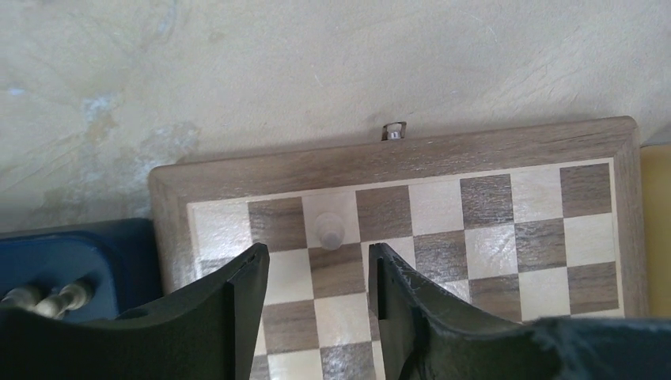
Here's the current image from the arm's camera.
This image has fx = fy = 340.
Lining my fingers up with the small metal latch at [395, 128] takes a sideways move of 4.1 cm to the right.
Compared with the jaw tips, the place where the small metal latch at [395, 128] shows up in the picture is higher.
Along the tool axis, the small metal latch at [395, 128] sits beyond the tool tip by 8.5 cm.
